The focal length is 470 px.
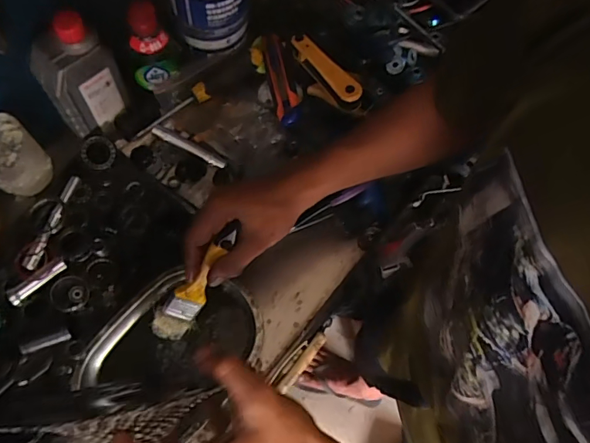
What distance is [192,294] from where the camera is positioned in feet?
1.660

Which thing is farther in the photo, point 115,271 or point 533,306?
point 115,271

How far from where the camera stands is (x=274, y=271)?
58.4 centimetres

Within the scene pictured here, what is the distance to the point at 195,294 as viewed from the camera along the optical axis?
1.660ft

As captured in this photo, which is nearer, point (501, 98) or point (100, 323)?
point (501, 98)

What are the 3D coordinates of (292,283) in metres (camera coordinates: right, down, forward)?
(-0.004, 0.077, 0.585)

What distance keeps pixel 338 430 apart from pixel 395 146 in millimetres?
1077

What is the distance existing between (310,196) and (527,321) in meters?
0.241

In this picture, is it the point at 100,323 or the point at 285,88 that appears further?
the point at 285,88

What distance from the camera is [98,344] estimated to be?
0.512 metres

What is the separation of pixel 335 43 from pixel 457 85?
266 mm

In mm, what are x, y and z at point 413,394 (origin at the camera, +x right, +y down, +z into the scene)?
(128, 186, 504)

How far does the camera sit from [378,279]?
0.966 m

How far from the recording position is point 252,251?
463mm

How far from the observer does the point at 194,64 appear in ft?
2.044

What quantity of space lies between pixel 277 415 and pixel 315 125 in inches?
17.86

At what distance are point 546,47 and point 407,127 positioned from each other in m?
0.204

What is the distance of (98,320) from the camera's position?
54.5 cm

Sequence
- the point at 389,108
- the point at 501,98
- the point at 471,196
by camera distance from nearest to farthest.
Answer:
the point at 471,196 < the point at 501,98 < the point at 389,108

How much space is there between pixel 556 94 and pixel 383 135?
230mm

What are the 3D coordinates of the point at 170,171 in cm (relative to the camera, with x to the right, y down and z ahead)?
(-16.6, -6.7, 62.1)

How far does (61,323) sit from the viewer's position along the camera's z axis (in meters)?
0.526

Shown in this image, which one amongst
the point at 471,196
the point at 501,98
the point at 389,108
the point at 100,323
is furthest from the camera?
the point at 100,323
